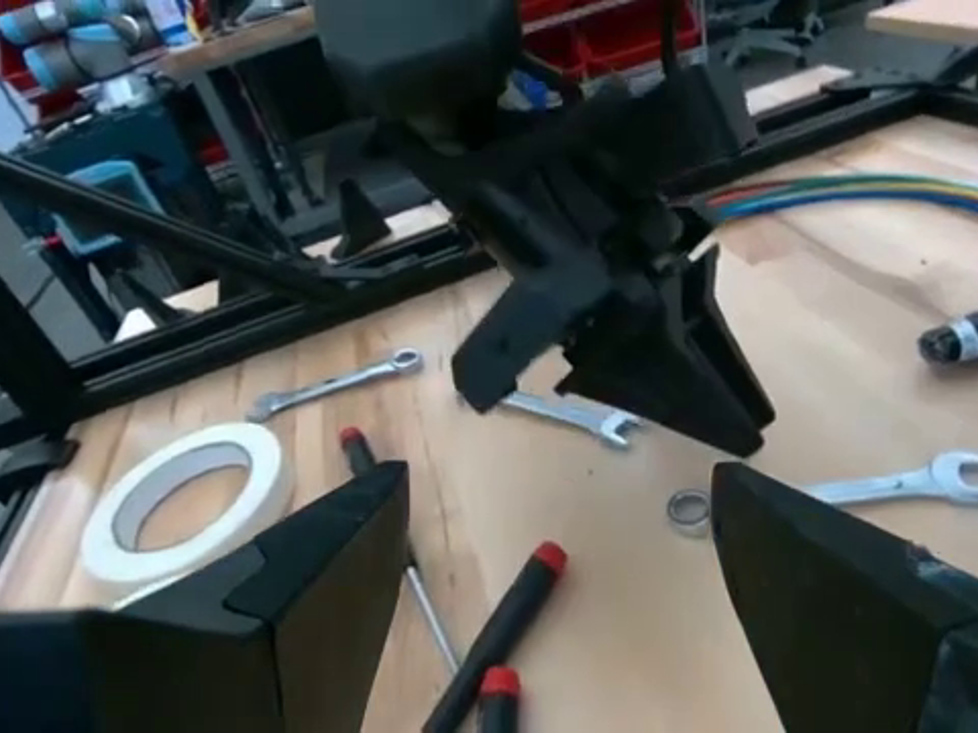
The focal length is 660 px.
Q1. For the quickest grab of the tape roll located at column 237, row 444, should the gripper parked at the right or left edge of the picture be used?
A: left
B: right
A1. A: left

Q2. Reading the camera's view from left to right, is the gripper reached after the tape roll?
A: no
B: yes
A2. B: yes

